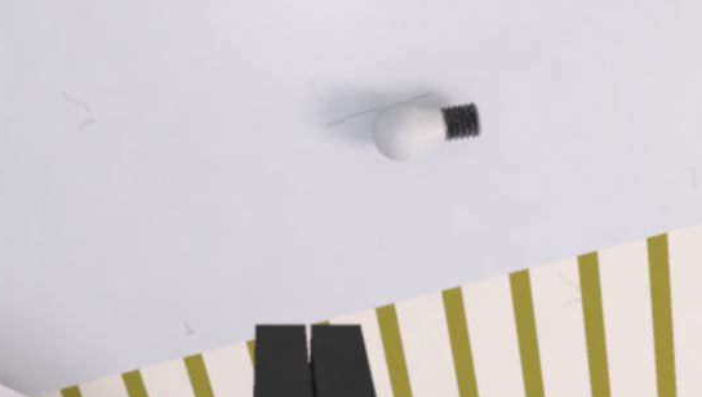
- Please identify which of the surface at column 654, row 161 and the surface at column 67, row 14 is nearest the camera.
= surface at column 67, row 14
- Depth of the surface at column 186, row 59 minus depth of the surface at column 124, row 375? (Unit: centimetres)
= -4.5
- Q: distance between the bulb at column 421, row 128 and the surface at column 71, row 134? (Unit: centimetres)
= 12.0
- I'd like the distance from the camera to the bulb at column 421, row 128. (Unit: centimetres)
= 24.0
